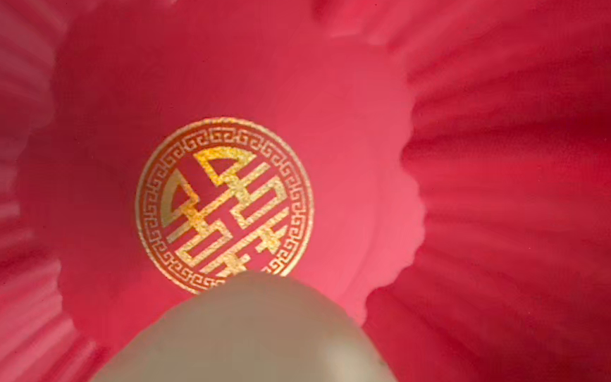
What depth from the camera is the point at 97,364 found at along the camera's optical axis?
0.162m

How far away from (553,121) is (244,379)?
0.111m

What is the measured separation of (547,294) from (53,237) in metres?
0.161

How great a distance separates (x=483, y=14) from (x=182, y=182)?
96 millimetres

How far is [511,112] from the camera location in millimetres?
145

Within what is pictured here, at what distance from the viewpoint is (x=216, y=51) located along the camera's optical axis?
14.5 centimetres

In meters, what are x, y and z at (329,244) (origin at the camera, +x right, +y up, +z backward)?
(0.007, -0.018, -0.167)

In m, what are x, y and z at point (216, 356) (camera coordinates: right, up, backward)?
(-0.014, -0.024, -0.069)

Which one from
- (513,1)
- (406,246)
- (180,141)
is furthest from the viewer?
(406,246)

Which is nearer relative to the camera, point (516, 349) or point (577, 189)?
point (577, 189)

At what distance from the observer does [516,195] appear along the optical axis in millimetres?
152

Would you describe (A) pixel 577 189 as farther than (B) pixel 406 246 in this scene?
No

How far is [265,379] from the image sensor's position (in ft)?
0.219

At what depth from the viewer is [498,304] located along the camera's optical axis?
165 millimetres

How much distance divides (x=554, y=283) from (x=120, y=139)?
14.1 centimetres

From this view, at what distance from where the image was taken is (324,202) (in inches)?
6.40

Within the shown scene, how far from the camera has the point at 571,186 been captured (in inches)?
5.55

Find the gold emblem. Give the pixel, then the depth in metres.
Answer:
[223,205], 0.158 metres
